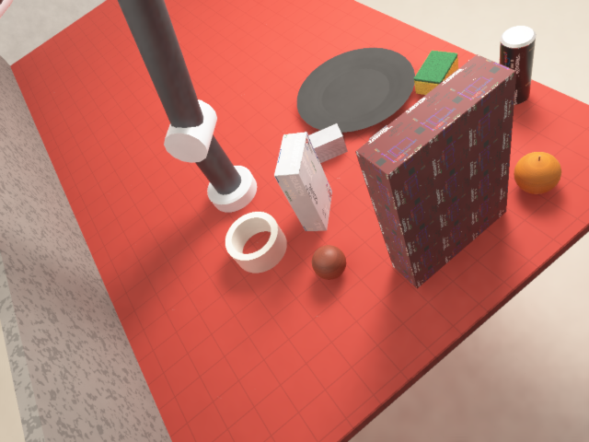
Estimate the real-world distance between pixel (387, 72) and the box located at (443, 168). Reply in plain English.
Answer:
In the real scene, pixel (387, 72) and the box located at (443, 168) are separated by 51.9 cm, point to point.
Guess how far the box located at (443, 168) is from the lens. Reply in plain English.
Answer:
In this image, the depth of the box located at (443, 168) is roughly 54.8 cm.
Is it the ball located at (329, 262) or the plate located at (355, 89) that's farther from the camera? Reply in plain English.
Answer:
Measured from the camera, the farther of the ball located at (329, 262) and the plate located at (355, 89) is the plate.
